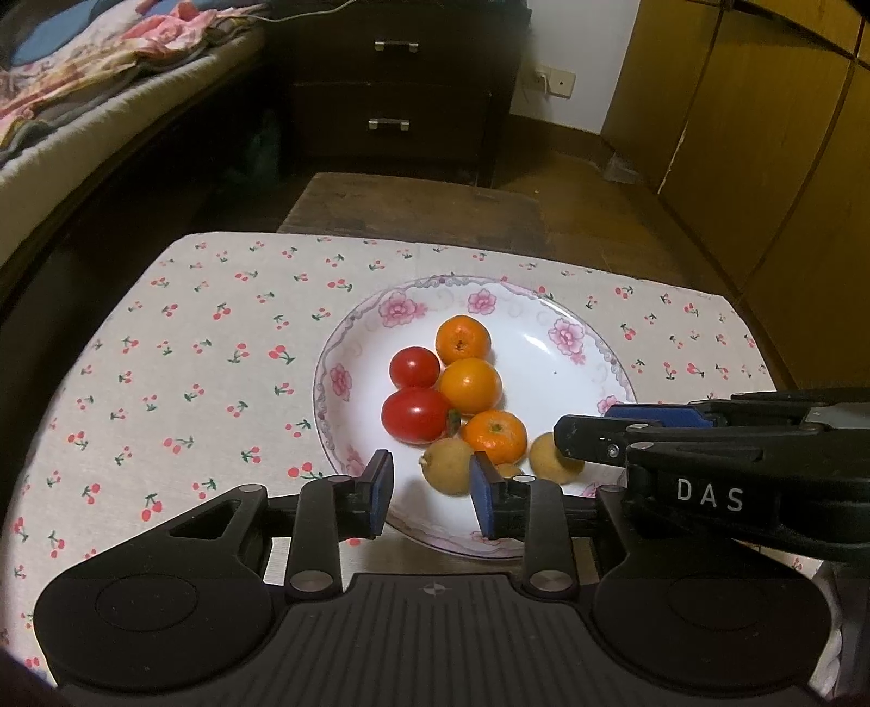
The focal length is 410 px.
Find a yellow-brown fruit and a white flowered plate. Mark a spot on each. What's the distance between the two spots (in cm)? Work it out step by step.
Yellow-brown fruit: pixel (447, 465), depth ≈ 19.4 cm
White flowered plate: pixel (571, 338), depth ≈ 26.6 cm
Gap in the image plane ≈ 11.0 cm
Depth gap = 26.6 - 19.4 = 7.2 cm
Total distance = √(gap in the image plane² + depth gap²) = √(11.0² + 7.2²) = 13.1 cm
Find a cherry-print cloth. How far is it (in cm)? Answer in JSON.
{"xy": [207, 348], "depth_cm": 25.2}
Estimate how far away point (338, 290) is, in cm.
30.4
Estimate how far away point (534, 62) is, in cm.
101.6
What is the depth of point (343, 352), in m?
0.23
